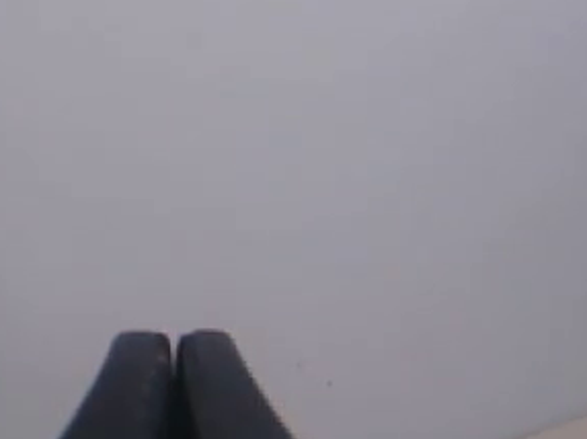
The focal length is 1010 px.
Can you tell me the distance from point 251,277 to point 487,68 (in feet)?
0.65

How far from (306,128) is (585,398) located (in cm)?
26.3

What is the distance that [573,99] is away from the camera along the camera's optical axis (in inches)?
25.93

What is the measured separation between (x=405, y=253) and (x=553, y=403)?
14.4cm

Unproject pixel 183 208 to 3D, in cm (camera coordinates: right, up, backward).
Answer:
(-6.9, 0.7, -64.1)

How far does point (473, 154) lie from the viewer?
26.04 inches

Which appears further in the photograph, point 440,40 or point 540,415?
point 540,415

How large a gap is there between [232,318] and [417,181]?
14.8 centimetres

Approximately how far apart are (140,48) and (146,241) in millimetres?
124

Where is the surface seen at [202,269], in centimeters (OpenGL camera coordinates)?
(-5.9, -3.2, -65.4)

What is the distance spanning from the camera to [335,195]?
2.151ft

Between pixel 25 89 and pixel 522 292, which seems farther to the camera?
pixel 522 292

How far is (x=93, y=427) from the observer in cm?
9.3

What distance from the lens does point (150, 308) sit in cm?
65.4

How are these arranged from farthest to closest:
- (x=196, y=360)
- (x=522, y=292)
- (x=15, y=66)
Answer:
(x=522, y=292) → (x=15, y=66) → (x=196, y=360)

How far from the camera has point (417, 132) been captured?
652 mm

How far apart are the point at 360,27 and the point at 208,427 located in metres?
0.55

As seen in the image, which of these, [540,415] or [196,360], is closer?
[196,360]

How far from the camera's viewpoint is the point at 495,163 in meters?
0.67

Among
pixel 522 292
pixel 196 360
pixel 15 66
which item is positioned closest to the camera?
pixel 196 360

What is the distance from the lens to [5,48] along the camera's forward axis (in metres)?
0.59

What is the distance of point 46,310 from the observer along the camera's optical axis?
0.64m

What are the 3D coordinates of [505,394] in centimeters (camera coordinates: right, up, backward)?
(13.8, -11.4, -70.8)
